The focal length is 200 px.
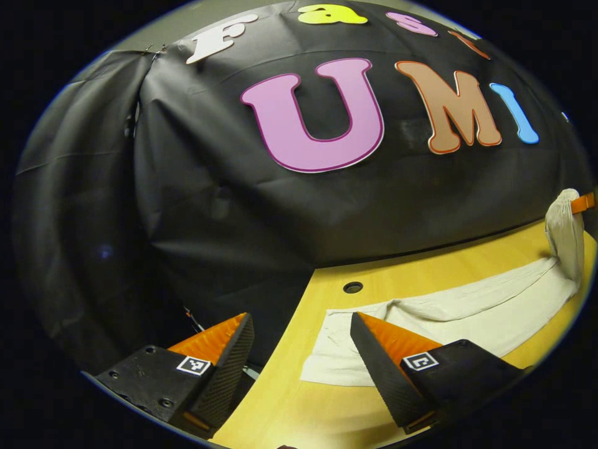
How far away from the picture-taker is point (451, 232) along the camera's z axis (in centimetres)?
44.2

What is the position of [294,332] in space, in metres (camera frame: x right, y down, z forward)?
(-0.010, 0.262, 0.369)

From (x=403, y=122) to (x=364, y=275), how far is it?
1.496 ft

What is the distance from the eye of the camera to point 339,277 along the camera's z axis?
1.762 ft

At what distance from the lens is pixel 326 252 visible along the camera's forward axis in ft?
1.792

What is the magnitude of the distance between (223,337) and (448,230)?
0.578m

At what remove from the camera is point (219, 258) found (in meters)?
0.523

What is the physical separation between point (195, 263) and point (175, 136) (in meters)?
0.420

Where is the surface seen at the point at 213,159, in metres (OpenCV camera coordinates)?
(-0.222, -0.192, 0.458)

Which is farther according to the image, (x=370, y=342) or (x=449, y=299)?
(x=449, y=299)

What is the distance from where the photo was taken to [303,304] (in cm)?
46.7

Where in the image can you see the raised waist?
(564,231)

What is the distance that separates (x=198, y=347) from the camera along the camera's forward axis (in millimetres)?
80

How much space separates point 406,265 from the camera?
0.490 metres

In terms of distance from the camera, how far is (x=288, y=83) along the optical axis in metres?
0.364

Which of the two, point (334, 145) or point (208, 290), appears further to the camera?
point (208, 290)

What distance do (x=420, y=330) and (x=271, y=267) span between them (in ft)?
1.389
